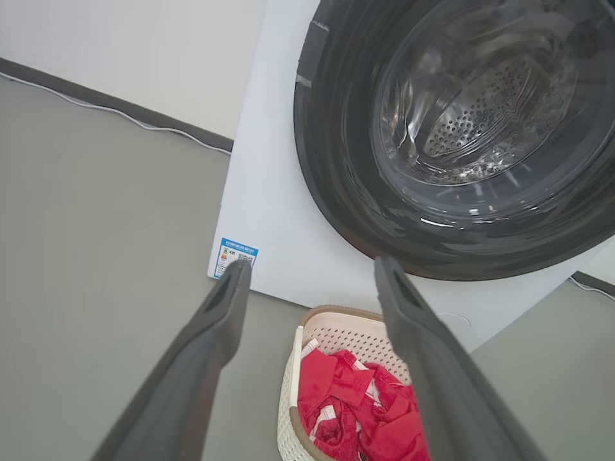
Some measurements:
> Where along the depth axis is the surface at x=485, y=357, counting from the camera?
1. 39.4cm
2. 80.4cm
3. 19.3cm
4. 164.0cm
2
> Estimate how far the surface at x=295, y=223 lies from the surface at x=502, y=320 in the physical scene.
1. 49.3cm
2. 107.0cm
1
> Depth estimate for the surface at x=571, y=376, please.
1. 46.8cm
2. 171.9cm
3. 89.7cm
3
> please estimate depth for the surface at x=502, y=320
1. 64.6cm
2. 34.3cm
1
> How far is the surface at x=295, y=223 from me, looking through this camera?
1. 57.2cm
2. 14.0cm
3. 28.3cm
1
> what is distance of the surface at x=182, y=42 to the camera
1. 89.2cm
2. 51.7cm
1
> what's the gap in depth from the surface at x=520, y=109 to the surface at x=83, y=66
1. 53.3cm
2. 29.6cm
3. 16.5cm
1
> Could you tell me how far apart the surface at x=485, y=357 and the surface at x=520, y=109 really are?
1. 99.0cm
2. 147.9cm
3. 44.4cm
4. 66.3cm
4
